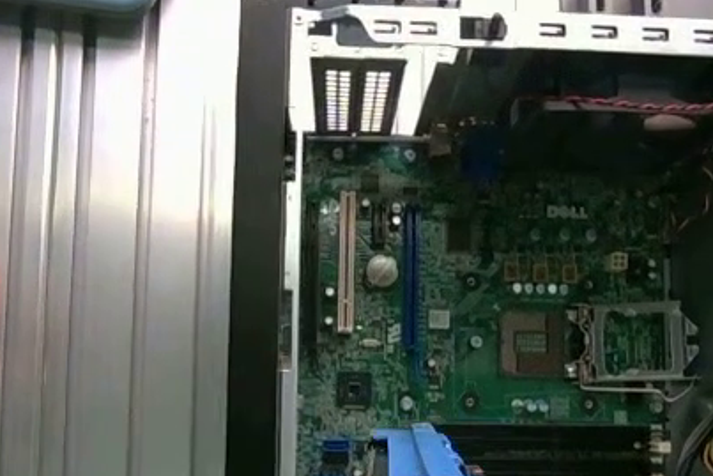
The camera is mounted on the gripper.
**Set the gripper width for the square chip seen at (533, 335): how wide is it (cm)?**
I'd say 4.1 cm.

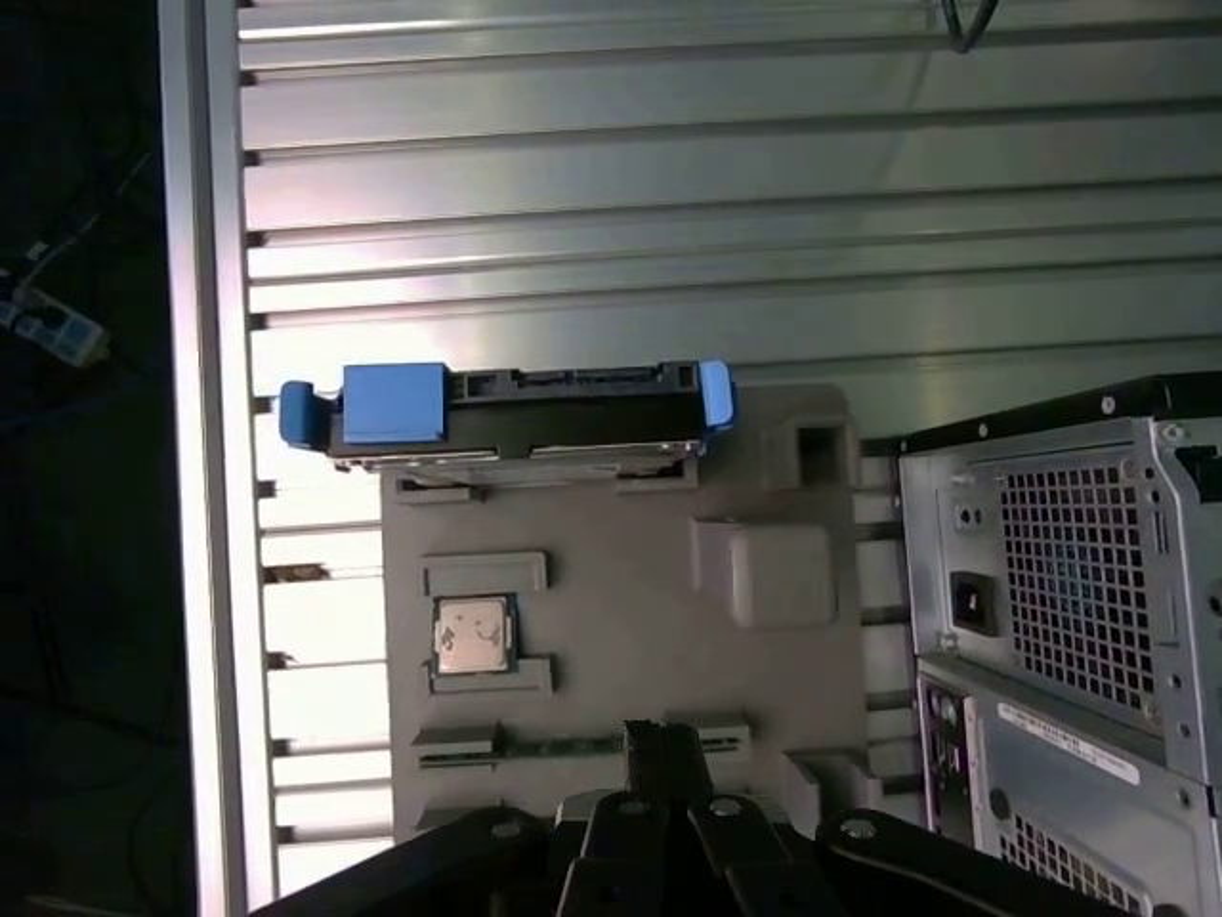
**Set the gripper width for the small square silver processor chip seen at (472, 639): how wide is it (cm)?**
I'd say 3.4 cm.

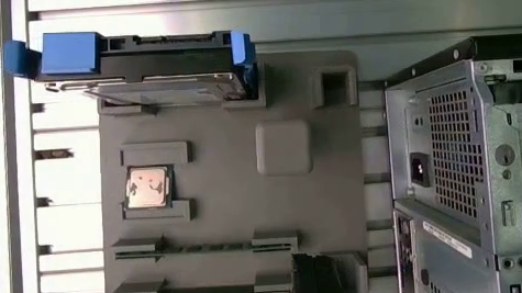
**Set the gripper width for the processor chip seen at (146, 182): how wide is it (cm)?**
I'd say 3.4 cm.

